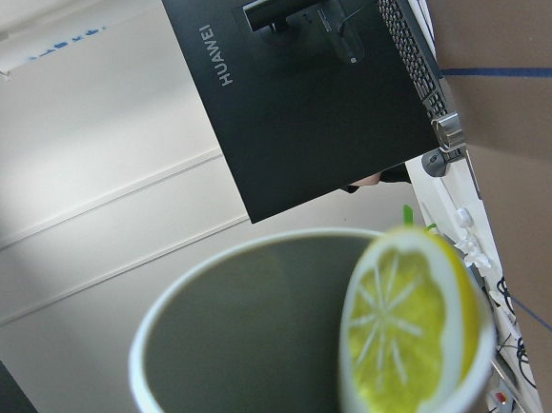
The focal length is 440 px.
Input: Seen from the camera, which is farther off, point <141, 360> or the black monitor at <305, 97>?
Output: the black monitor at <305, 97>
Input: Looking at this photo, is point <475, 66> farther from the camera than the bright yellow cut lemon at <410, 329>? Write 1 for yes and 0 for no.
Output: 1
Input: Could you figure out which of point <127, 243> and point <324, 320> is farther away?
Output: point <127, 243>
Input: Under 1m from the camera, point <292, 130>? Write 1 for yes and 0 for no.
Output: 1
Input: Point <349, 90> and point <196, 210>: which is further from the camera?
Output: point <196, 210>
Input: How much distance lies between the bright yellow cut lemon at <410, 329> and the black monitor at <305, 97>, point to point?
Output: 0.591m
